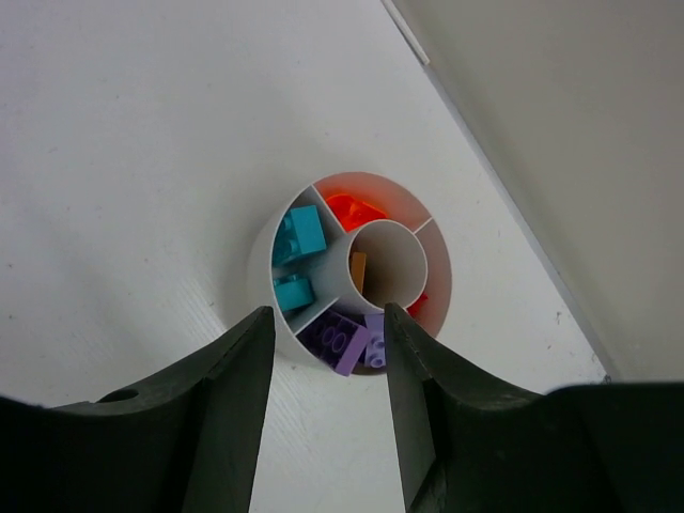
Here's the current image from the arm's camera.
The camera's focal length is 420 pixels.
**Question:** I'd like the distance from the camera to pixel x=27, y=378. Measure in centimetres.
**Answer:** around 27.7cm

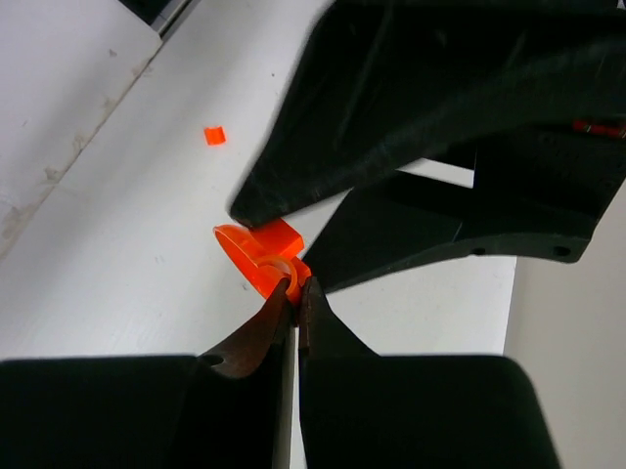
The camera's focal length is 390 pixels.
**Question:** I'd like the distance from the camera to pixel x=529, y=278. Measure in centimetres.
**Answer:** around 75.2cm

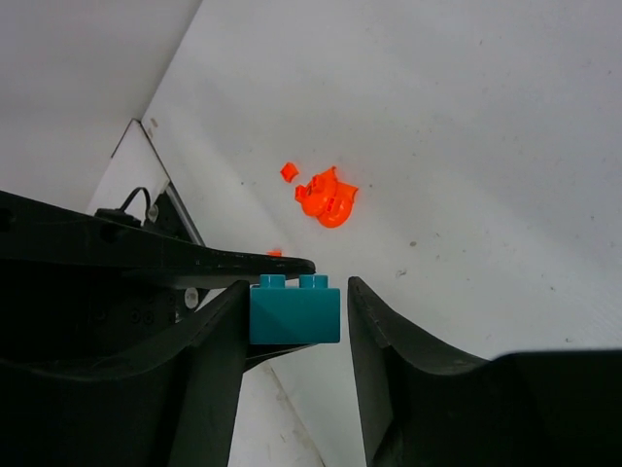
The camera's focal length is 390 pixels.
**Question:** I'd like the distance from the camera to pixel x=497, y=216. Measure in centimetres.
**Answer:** around 28.8cm

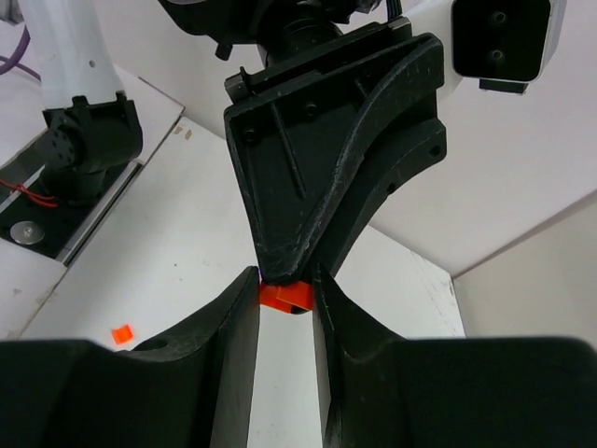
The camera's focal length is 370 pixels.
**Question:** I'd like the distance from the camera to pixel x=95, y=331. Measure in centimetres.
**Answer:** around 38.3cm

